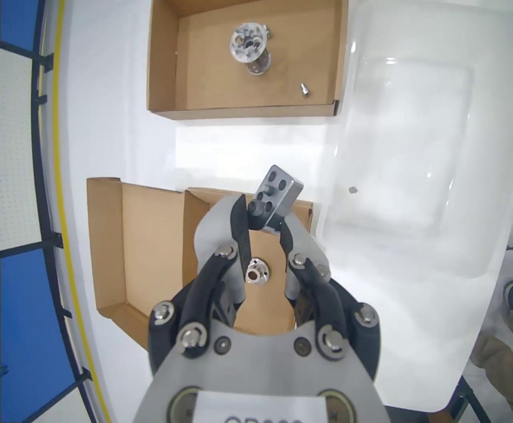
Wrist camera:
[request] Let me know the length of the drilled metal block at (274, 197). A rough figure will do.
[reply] 4 cm
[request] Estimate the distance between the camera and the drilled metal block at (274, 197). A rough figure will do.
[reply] 13 cm
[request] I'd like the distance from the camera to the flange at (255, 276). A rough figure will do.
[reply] 38 cm
